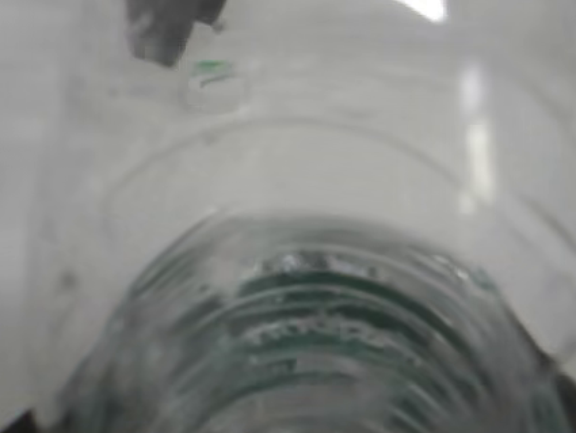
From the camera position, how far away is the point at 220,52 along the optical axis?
1.076ft

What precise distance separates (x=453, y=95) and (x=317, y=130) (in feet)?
0.221

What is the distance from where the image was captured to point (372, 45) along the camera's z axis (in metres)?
0.331

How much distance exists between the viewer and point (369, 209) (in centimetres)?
24.0

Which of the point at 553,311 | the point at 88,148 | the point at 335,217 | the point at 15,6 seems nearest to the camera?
the point at 553,311

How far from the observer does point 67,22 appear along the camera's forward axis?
0.362m

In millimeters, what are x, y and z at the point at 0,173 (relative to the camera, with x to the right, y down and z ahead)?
(-111, -17, 261)

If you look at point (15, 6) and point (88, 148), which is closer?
point (88, 148)

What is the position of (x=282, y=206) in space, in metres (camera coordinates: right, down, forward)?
(-0.002, -0.003, 0.242)

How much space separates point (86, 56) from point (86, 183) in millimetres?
103

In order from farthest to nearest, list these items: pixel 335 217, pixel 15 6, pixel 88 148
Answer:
1. pixel 15 6
2. pixel 88 148
3. pixel 335 217

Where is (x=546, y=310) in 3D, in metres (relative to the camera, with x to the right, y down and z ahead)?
(0.079, 0.028, 0.205)

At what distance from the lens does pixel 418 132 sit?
27.6 centimetres

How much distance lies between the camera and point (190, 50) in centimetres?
33.0

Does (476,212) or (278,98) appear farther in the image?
(278,98)

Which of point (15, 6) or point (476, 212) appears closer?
point (476, 212)

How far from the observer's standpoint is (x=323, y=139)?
0.272 m

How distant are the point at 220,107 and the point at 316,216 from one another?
0.082m

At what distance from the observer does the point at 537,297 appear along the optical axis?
0.686 ft

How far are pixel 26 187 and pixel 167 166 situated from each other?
0.052 m

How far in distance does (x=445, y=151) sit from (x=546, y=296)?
0.077 metres

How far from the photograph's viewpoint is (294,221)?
0.772ft

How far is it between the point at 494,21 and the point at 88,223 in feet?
0.786
